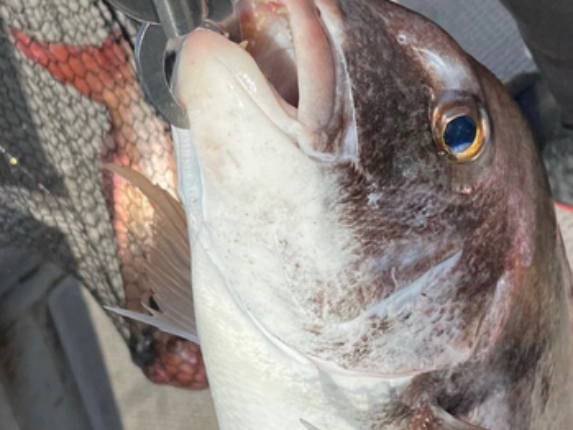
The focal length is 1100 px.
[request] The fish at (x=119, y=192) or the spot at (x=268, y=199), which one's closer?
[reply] The spot at (x=268, y=199).
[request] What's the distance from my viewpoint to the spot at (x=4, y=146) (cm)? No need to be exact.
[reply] 97 cm.
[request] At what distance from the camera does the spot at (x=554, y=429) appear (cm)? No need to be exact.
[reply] 62 cm.
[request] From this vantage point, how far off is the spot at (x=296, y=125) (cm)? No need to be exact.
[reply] 46 cm.
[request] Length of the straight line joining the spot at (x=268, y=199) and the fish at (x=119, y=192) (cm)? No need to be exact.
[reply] 50 cm.
